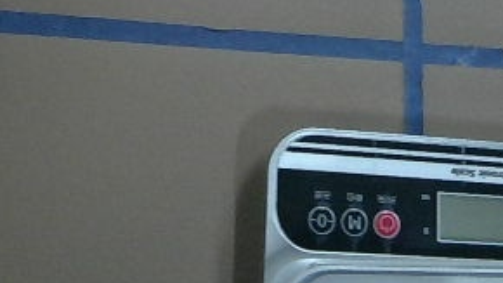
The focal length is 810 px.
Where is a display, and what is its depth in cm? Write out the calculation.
Position in the image: (472, 217)
Opposite edges: (492, 242), (494, 195)
Apparent size = sqrt((494 - 492)^2 + (242 - 195)^2) = 47 px
True size: about 2.1 cm
Distance from the camera = focal length * true size / apparent size = 810 * 2.1 / 47 = 36.2 cm
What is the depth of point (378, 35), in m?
0.387
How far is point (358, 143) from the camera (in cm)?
35.6
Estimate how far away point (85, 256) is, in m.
0.346
